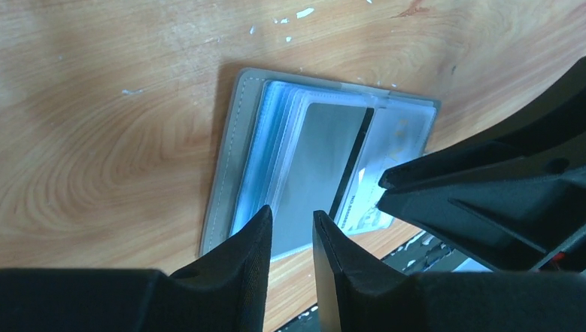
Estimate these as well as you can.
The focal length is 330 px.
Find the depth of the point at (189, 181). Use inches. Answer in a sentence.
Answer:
Its depth is about 5.8 inches.
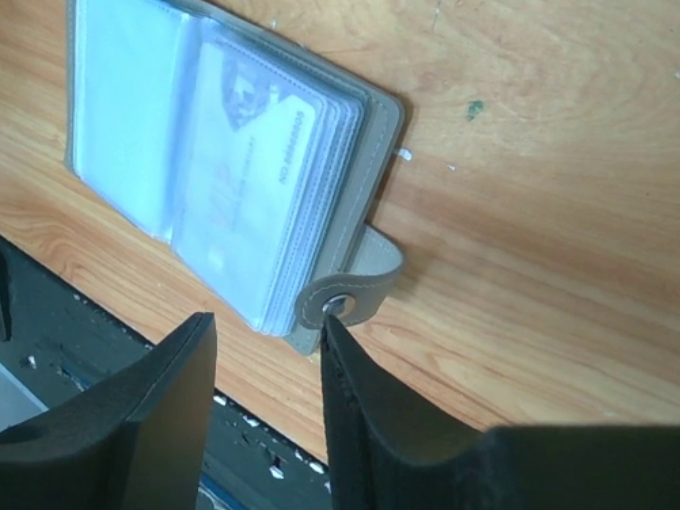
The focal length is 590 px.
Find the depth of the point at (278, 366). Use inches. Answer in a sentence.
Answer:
Its depth is about 9.5 inches.
